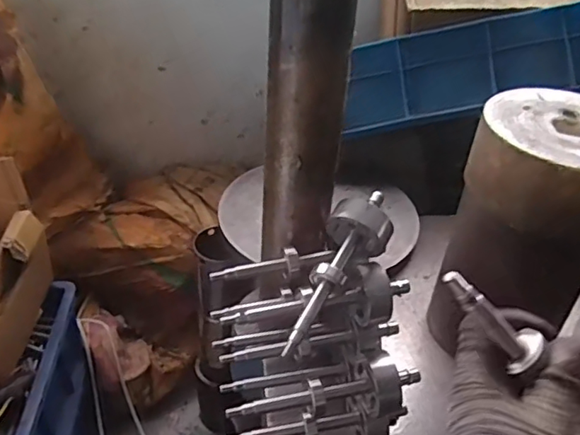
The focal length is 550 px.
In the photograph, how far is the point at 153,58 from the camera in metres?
1.029

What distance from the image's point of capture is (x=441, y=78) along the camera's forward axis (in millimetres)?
786

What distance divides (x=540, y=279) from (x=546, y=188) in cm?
10.2

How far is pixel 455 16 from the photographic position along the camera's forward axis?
782mm

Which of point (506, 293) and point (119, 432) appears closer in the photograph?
point (506, 293)

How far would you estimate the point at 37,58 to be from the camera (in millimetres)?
1004

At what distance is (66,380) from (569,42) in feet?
2.883

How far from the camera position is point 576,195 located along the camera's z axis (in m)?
0.435

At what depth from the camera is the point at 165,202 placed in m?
1.052

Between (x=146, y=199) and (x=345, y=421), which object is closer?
(x=345, y=421)

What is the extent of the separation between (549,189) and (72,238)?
82.4 centimetres

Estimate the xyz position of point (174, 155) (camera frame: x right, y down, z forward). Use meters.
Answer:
(-0.240, -0.129, 1.142)

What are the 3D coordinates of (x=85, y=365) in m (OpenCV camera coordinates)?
(-0.342, 0.248, 0.919)

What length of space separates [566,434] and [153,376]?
83.9cm

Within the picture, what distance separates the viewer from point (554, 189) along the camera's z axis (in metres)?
0.438

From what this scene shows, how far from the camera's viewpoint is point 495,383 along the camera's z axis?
0.311 meters

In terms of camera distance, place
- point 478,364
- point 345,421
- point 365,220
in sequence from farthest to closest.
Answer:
point 345,421 → point 365,220 → point 478,364

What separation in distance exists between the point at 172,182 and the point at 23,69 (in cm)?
34.6

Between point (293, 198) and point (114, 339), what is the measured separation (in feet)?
1.932

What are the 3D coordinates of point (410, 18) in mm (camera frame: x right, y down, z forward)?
(177, -292, 820)

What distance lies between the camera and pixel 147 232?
1.003 m

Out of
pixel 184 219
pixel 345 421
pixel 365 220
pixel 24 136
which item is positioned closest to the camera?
pixel 365 220

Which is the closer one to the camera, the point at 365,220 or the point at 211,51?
the point at 365,220
